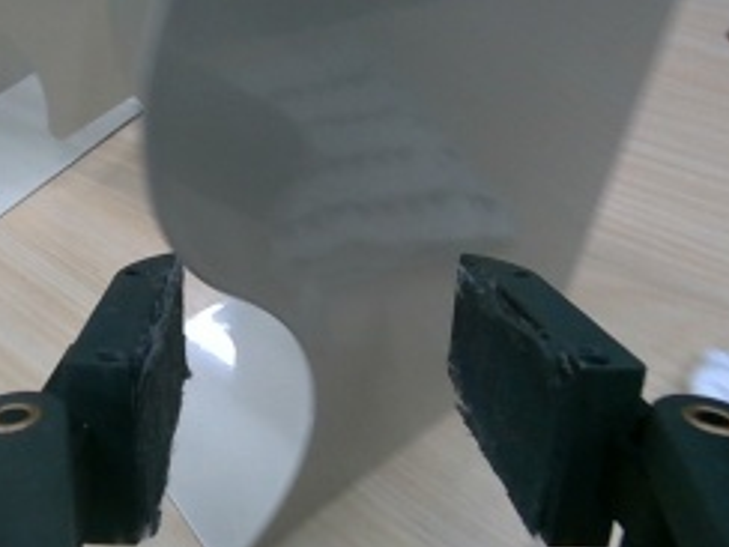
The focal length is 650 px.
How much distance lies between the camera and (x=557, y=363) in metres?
0.08

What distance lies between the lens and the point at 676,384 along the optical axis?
0.23m

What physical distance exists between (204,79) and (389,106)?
40 mm

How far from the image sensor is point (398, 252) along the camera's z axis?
14.8 cm

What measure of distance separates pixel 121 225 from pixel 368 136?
176 mm

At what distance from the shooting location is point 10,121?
319mm

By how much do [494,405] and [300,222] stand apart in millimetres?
52

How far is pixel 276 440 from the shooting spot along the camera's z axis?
20.1 cm

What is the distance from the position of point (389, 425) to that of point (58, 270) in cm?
14.7

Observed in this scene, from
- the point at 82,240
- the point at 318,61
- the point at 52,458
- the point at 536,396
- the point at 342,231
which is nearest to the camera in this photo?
the point at 52,458

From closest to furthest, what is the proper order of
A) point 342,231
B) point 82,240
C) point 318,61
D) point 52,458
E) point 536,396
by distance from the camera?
point 52,458, point 536,396, point 318,61, point 342,231, point 82,240

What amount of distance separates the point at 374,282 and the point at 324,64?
0.06 meters

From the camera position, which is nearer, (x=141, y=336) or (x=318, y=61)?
(x=141, y=336)

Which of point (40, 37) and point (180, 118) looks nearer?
point (180, 118)

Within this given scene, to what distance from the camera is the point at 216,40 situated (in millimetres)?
94

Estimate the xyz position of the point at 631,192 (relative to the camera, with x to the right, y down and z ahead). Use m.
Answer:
(0.115, -0.036, 0.304)

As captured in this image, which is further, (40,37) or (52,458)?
(40,37)

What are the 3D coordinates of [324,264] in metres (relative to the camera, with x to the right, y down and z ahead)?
(-0.009, -0.002, 0.135)

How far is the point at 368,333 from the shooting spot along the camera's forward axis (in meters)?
0.16

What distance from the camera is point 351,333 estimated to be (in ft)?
0.50

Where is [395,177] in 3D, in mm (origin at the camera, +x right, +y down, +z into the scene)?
(6, -20, 135)

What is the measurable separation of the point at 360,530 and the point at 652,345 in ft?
0.41

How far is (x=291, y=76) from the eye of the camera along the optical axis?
0.11 m
